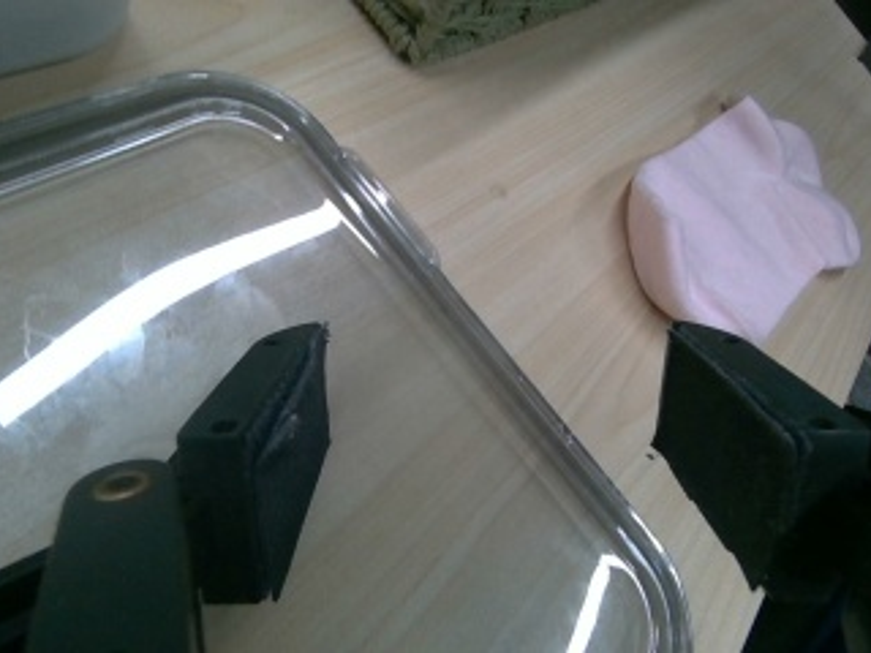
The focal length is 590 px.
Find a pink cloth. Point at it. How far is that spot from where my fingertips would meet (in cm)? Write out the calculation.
Where the fingertips would meet: at (489, 365), depth ≈ 11.4 cm
Pink cloth: at (741, 227), depth ≈ 24.6 cm
Ahead = object depth − fingertip depth = 24.6 − 11.4 = 13.2 cm
Right of the fingertips ≈ 11.7 cm
Down from the fingertips ≈ -4.9 cm
Distance = √(ahead² + right² + down²) = √(13.2² + 11.7² + (-4.9)²) = 18.3 cm
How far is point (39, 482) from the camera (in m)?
0.108
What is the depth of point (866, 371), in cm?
144.3
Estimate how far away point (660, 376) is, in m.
0.197
